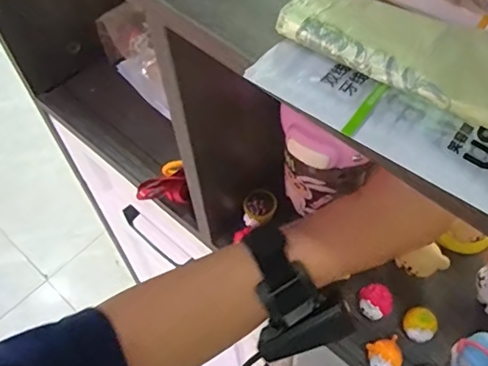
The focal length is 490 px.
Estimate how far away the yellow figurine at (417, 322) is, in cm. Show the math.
Endpoints: (420, 306), (420, 343)
Real span ≈ 3.2 cm
Apparent span = 343 - 306 = 37 px
Depth = focal length · real span / apparent span = 490 · 3.2 / 37 = 42.4 cm
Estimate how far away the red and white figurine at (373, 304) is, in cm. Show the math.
Endpoints: (375, 283), (375, 321)
Real span ≈ 3.3 cm
Apparent span = 321 - 283 = 38 px
Depth = focal length · real span / apparent span = 490 · 3.3 / 38 = 42.6 cm
